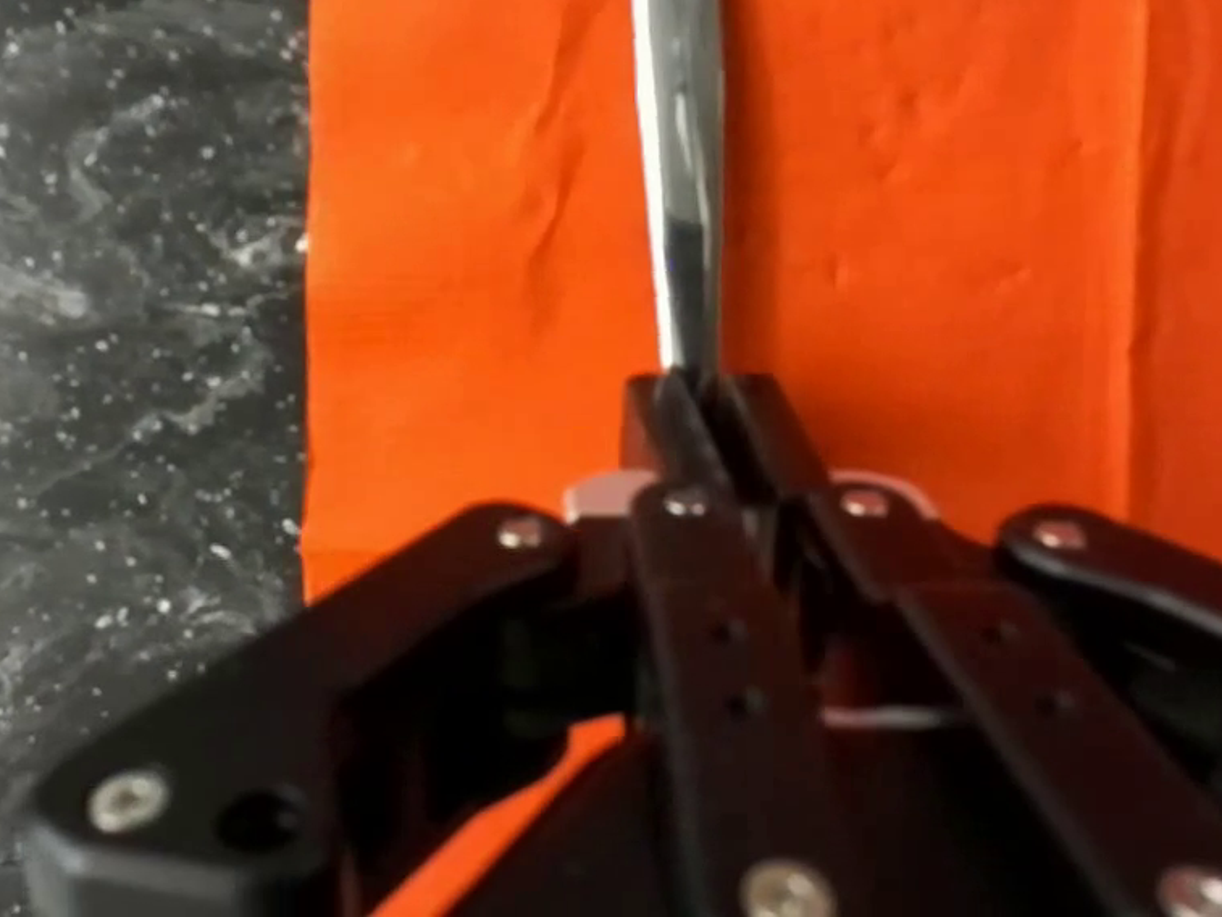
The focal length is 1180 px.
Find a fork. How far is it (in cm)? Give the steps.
Pixel: (680, 62)
Edges: (637, 88), (725, 84)
Size in pixels = √((725 - 637)² + (88 - 84)²) = 88 px
Actual size ≈ 1.3 cm
Distance from the camera = focal length × actual size / size in pixels = 1180 × 1.3 / 88 = 17.4 cm
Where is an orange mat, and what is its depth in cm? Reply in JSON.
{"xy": [941, 157], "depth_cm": 17.4}
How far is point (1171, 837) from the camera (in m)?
0.073
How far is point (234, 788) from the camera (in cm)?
8.6
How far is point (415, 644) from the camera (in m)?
0.102
